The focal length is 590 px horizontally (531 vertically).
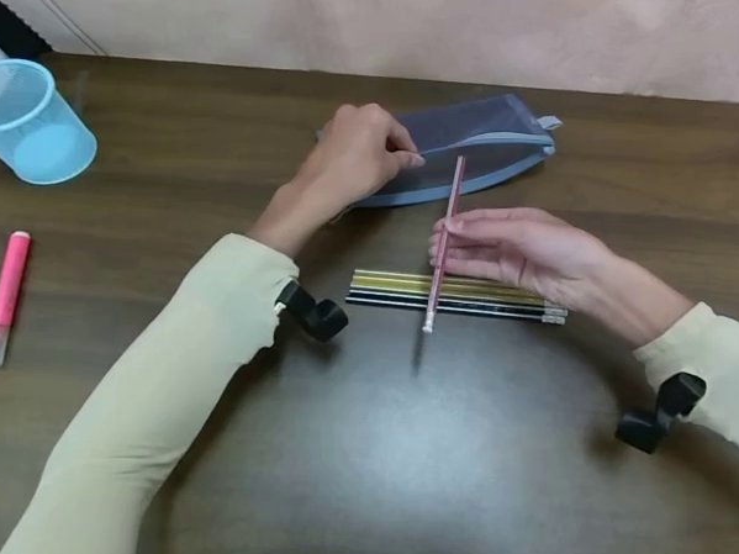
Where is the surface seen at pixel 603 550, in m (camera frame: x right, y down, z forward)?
(0.166, 0.213, 0.434)

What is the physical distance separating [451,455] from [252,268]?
0.717 ft

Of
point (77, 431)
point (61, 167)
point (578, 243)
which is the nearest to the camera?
point (77, 431)

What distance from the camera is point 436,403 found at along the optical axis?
479 millimetres

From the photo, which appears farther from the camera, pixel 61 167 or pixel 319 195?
pixel 61 167

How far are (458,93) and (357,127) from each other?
223 millimetres

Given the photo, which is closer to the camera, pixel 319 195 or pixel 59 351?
pixel 319 195

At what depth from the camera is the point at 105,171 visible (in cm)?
58.9

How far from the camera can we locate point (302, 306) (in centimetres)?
42.0

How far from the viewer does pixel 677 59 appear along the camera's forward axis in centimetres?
55.0

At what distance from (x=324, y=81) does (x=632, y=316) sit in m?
0.429

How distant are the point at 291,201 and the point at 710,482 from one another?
391 millimetres

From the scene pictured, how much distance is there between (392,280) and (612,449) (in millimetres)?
228

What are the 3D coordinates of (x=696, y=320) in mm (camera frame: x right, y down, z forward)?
(211, 31, 376)

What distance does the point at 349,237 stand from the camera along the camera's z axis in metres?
0.545

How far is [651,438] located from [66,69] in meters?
0.704

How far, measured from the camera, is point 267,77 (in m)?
0.643

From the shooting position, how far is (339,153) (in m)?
0.433

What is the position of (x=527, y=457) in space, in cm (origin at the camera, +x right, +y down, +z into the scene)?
(12.0, 15.0, 46.0)

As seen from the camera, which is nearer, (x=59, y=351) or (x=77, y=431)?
(x=77, y=431)

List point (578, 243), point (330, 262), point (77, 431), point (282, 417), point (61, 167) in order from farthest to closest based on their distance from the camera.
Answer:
point (61, 167), point (330, 262), point (282, 417), point (578, 243), point (77, 431)

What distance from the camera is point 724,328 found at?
1.219ft

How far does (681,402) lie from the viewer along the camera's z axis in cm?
38.7
